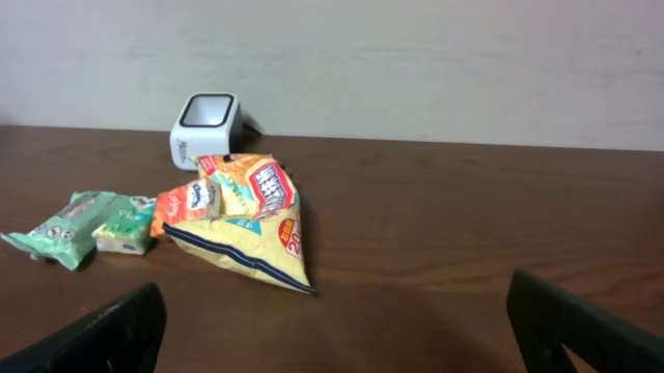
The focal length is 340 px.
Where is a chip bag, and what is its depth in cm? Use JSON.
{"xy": [247, 241], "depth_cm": 27.8}
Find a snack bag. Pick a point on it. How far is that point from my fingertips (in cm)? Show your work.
Where the fingertips would meet: at (328, 308), depth ≈ 9.5 cm
Snack bag: at (192, 202), depth ≈ 34.7 cm
Ahead = object depth - fingertip depth = 34.7 - 9.5 = 25.2 cm
Right of the fingertips ≈ -14.1 cm
Down from the fingertips ≈ -1.7 cm
Straight-line distance = √(ahead² + right² + down²) = √(25.2² + (-14.1)² + (-1.7)²) = 28.9 cm
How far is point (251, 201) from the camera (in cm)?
36.7
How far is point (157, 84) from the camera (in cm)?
59.8
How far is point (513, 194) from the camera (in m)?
0.452
